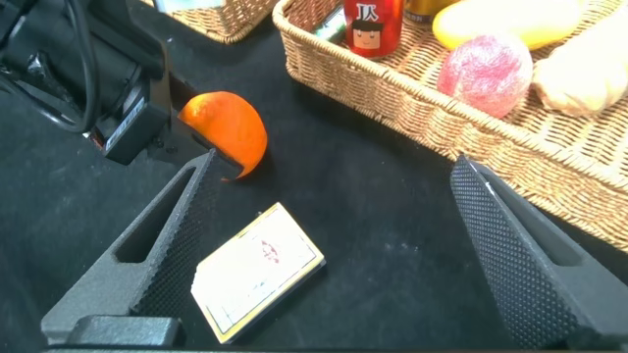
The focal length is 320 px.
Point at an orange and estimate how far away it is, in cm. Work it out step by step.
Position in the image: (219, 114)
Opposite edges: (199, 95), (261, 157)
Span in the image = √((261 - 199)² + (157 - 95)²) = 88 px
True span ≈ 7.1 cm
Depth = focal length · true span / span in the image = 320 · 7.1 / 88 = 25.8 cm
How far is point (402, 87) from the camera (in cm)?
24.8
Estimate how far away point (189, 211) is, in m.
0.099
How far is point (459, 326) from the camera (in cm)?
22.6
